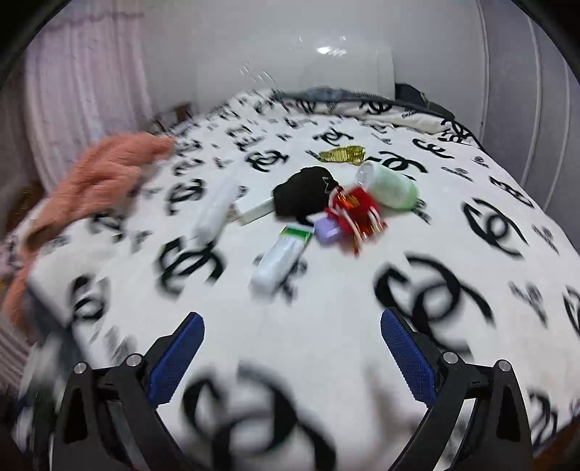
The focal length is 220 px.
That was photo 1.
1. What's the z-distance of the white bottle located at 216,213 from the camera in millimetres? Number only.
273
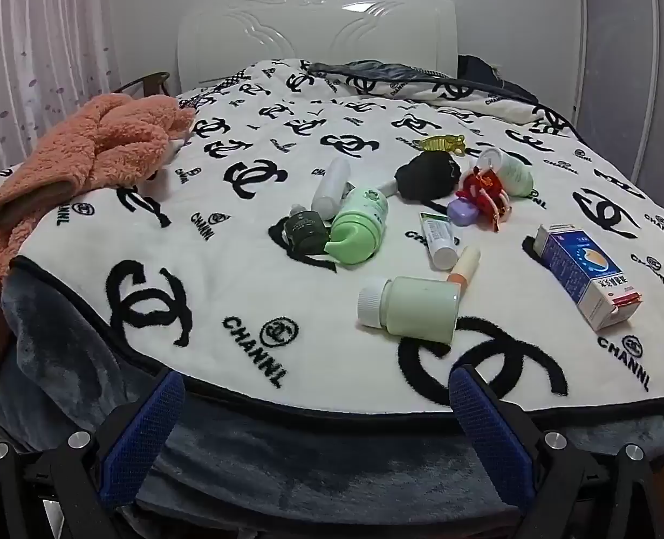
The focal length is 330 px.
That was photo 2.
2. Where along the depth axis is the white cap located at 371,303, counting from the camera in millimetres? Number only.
220
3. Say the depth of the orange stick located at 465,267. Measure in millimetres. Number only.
265
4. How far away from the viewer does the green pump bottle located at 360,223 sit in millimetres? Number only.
286
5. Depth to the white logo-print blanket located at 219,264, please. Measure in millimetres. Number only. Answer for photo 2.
296
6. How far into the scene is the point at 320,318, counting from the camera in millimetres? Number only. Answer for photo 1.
175
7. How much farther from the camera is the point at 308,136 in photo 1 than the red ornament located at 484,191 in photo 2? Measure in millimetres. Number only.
180
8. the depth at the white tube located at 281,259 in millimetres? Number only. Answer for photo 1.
217
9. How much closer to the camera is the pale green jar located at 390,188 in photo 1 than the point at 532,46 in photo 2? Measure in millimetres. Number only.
1361
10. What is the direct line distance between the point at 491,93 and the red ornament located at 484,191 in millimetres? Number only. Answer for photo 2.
630
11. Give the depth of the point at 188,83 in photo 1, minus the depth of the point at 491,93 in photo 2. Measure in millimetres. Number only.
808
